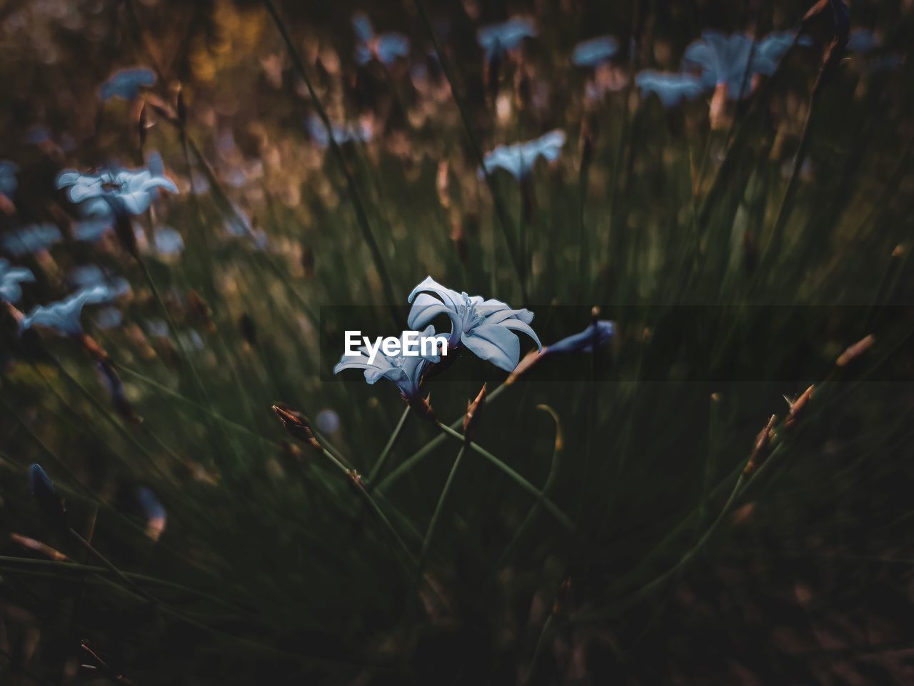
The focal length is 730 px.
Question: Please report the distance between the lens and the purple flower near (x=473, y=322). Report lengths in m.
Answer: That's 0.133 m.

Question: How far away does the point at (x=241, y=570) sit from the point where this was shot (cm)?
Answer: Maybe 19.5 cm.

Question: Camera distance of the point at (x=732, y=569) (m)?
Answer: Around 0.192 m.

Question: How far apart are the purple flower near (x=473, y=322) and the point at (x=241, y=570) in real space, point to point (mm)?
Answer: Roughly 108 mm.

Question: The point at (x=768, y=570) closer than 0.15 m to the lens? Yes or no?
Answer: No.

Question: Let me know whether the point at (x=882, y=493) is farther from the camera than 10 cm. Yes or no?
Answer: Yes.

